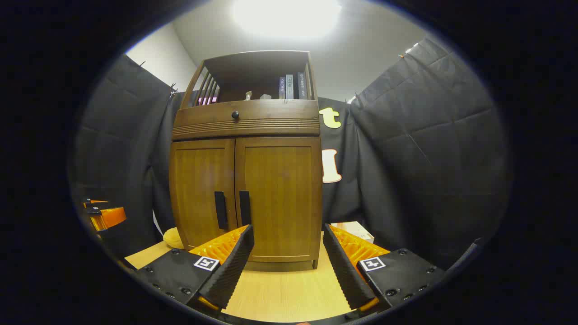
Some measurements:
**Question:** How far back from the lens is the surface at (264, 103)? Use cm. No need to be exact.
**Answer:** 46 cm

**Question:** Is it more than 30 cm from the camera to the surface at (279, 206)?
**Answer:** Yes

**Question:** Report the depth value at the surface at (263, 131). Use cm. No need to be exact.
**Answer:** 45 cm

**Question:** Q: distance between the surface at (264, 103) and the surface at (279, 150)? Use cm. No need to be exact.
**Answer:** 20 cm

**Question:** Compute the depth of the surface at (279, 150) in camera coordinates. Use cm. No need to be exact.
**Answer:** 45 cm

